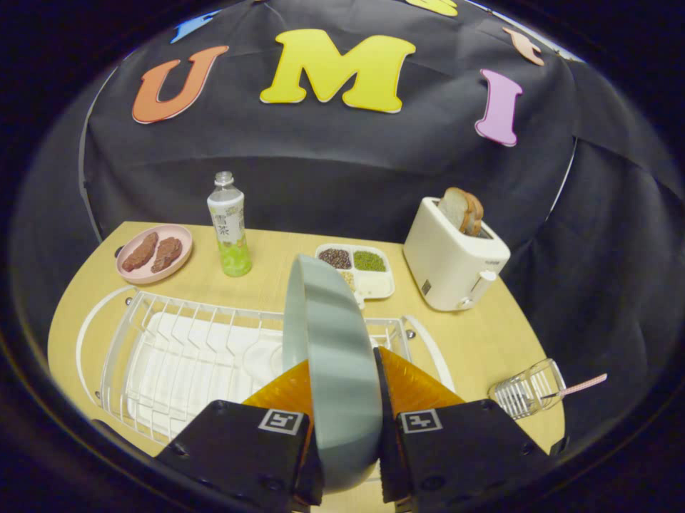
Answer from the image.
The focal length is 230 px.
[INFO] 3D dist point column 392, row 263 to point column 442, row 249: 19.7 centimeters
[INFO] point column 392, row 263 z distance from camera: 57.1 centimeters
[INFO] closer: point column 251, row 386 or point column 468, row 107: point column 251, row 386
